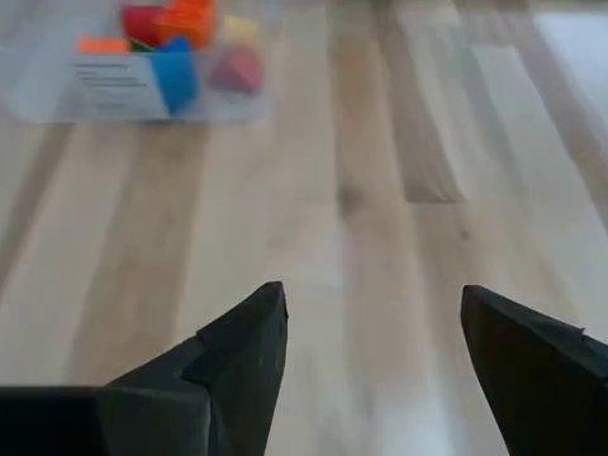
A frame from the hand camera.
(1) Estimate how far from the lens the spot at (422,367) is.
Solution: 8.0 in
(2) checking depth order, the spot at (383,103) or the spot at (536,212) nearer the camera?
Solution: the spot at (536,212)
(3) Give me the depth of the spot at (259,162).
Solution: 11.1 in
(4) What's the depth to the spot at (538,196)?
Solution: 10.5 in
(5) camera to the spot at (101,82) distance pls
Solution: 10.6 in
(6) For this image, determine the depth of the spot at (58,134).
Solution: 11.6 in
